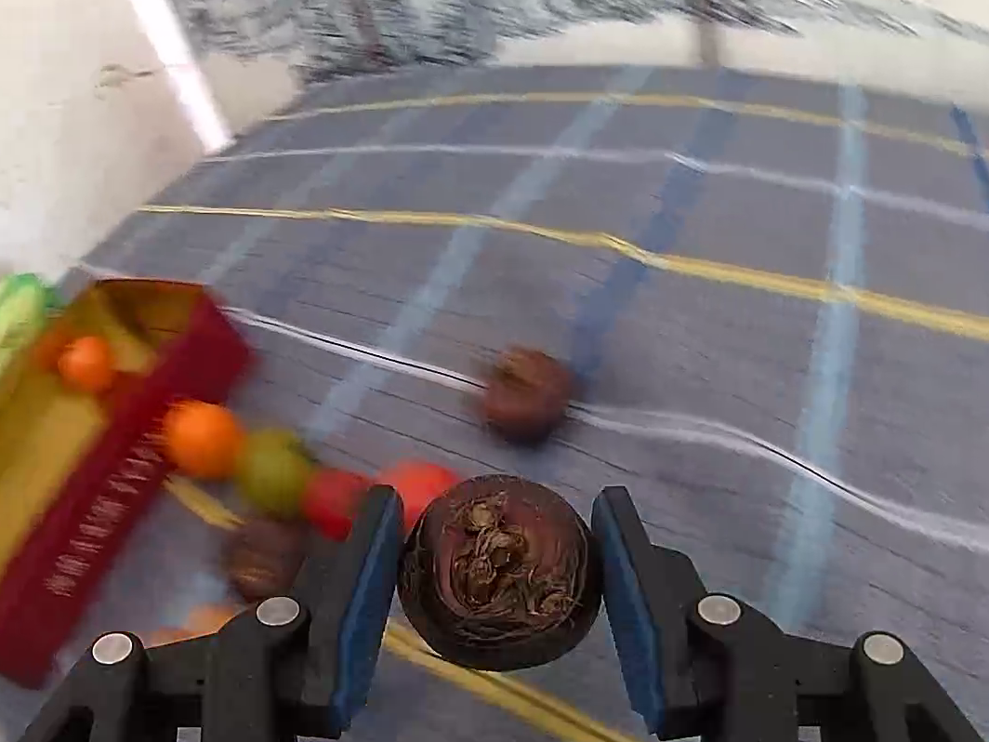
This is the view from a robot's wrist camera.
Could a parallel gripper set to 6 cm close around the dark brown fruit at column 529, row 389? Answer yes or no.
Yes.
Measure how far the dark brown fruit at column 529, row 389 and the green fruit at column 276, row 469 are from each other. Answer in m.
They're about 0.101 m apart.
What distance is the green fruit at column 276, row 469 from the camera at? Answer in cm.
20.3 cm from the camera.
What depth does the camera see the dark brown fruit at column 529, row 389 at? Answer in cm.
Maybe 21.1 cm.
